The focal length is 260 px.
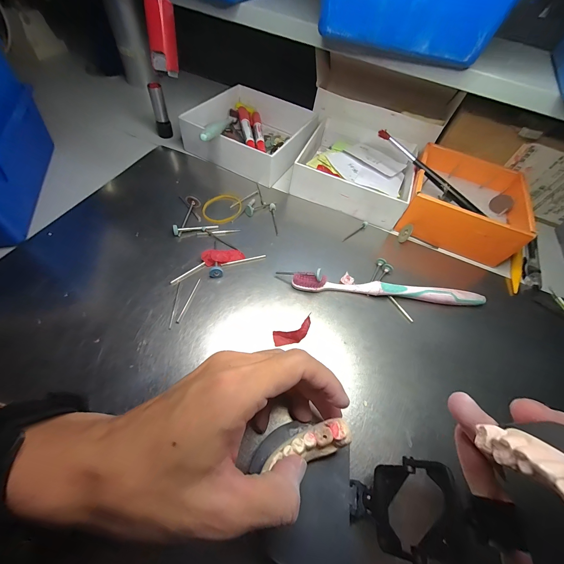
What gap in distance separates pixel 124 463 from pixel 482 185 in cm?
43.4

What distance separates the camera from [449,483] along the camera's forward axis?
13.0 cm

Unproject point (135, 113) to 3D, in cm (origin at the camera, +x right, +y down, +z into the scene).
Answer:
(-25.2, -29.2, 44.9)

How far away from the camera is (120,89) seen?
0.440 metres

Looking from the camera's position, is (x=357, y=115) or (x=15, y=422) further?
(x=357, y=115)

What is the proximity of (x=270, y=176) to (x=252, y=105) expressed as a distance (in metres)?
0.174

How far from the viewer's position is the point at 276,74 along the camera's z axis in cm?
52.3

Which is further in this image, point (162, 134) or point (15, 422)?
point (162, 134)

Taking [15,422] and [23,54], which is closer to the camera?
[15,422]

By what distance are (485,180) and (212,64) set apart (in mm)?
474

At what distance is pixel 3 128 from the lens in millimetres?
219

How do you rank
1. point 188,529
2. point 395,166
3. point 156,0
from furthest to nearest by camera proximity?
point 395,166, point 156,0, point 188,529

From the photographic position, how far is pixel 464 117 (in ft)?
0.989

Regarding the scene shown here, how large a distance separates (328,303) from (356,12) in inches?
9.17

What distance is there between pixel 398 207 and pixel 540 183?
0.644 ft

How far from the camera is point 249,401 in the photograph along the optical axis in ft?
0.380

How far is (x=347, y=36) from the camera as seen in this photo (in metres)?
0.217

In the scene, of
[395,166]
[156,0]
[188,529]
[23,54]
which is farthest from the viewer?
[23,54]

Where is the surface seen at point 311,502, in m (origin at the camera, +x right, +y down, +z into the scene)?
(0.017, 0.127, 0.150)

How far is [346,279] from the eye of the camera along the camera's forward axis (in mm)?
246

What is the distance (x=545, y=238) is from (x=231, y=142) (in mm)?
430

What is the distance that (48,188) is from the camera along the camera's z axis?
287 millimetres

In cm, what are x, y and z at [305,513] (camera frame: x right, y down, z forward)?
(1.4, 13.2, 14.8)
